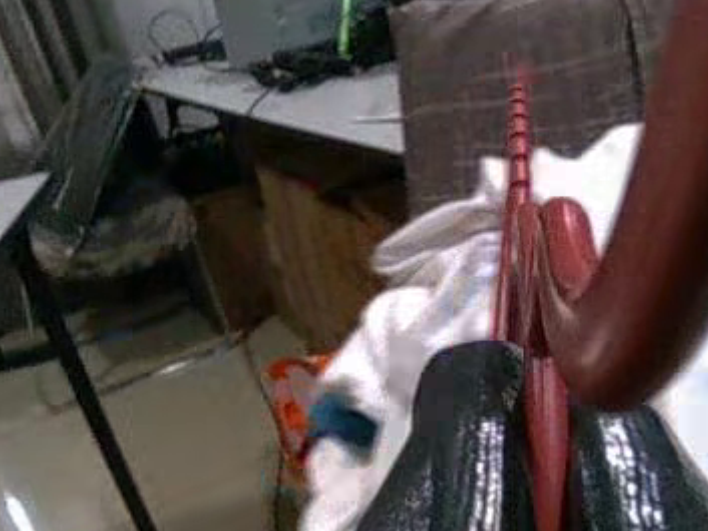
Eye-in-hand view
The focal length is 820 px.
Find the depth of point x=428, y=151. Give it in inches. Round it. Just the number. 24
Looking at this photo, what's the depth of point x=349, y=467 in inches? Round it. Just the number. 14
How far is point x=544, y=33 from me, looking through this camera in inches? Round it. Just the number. 24
